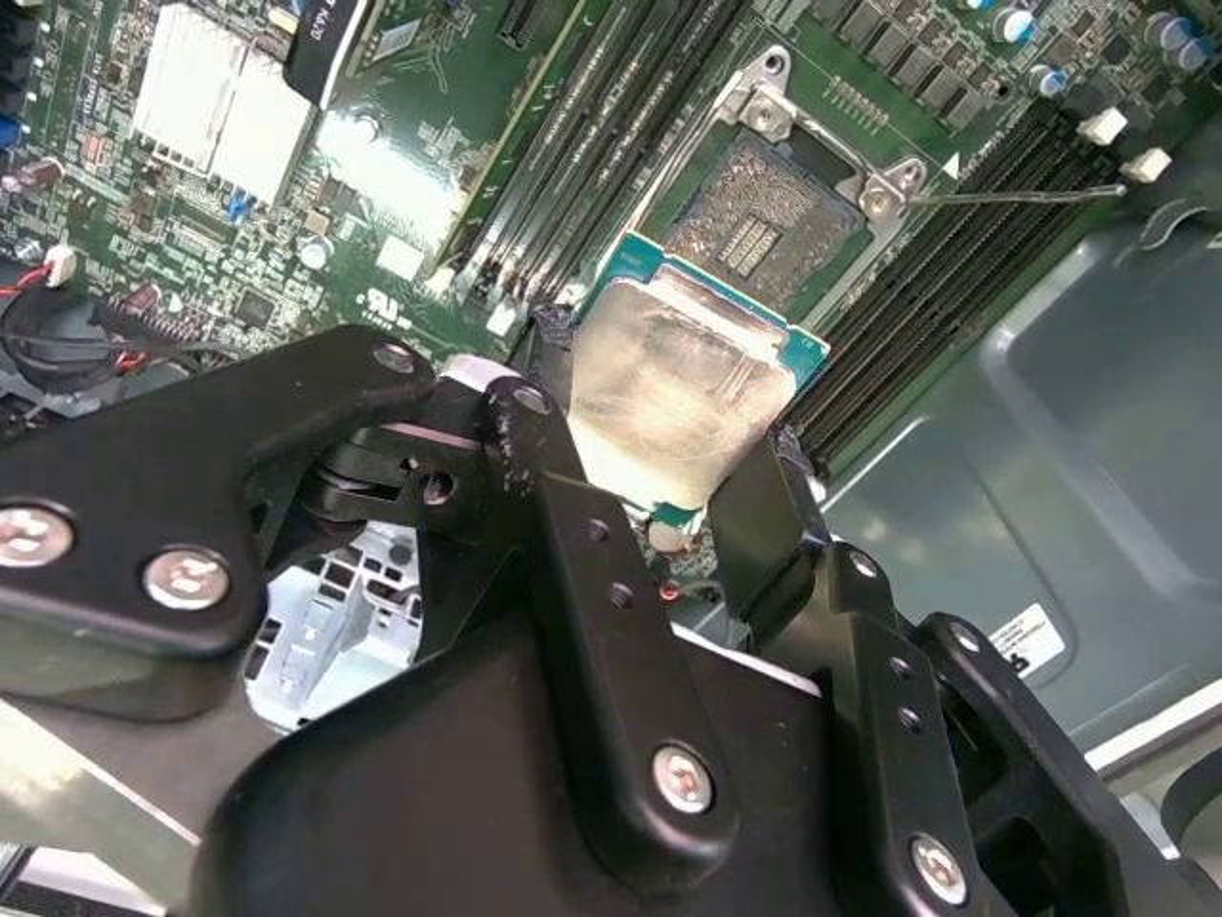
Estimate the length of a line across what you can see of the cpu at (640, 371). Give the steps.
Physical size: about 4.1 cm
Endpoints: (573, 333), (754, 436)
Apparent size = sqrt((754 - 573)^2 + (436 - 333)^2) = 208 px
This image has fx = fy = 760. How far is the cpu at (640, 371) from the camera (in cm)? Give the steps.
Distance from the camera = focal length * physical size / apparent size = 760 * 4.1 / 208 = 15.0 cm
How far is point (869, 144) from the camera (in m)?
0.231
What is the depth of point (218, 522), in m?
0.067
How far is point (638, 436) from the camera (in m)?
0.149
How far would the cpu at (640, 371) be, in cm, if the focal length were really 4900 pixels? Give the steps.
Distance from the camera = focal length * physical size / apparent size = 4900 * 4.1 / 208 = 96.6 cm
